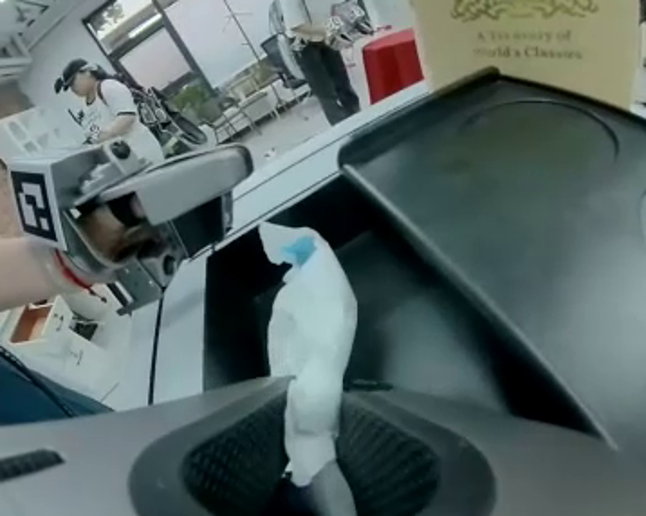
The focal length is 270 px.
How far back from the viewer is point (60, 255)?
0.565 ft

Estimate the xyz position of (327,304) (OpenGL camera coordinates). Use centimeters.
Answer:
(0.2, -1.8, -10.8)

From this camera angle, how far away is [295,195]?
0.998ft

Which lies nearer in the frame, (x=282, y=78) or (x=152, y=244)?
(x=152, y=244)

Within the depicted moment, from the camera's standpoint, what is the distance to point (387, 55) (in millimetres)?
1299

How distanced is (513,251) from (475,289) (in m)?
0.021

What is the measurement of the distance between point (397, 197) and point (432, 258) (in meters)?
0.039

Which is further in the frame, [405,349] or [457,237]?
[405,349]

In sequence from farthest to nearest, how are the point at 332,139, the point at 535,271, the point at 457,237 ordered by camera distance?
1. the point at 332,139
2. the point at 457,237
3. the point at 535,271

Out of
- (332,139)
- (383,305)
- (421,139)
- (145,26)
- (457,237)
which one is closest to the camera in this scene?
(457,237)

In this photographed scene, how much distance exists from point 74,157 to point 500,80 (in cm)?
31.4

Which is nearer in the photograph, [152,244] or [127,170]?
[127,170]

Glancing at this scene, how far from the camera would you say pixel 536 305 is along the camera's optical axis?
0.230ft

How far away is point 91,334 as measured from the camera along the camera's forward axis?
72.97 inches

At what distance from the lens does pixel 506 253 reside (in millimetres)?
85

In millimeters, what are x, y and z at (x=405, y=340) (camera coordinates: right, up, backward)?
(47, -48, -152)

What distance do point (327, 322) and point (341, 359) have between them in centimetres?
1.6

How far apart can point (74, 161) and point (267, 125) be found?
3558mm

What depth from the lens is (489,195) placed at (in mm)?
102

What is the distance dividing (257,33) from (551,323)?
4.339 meters

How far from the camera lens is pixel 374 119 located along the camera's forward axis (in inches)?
14.02

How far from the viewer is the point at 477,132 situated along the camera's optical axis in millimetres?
130

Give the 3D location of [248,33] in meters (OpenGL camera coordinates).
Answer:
(-1.002, 3.043, -2.935)
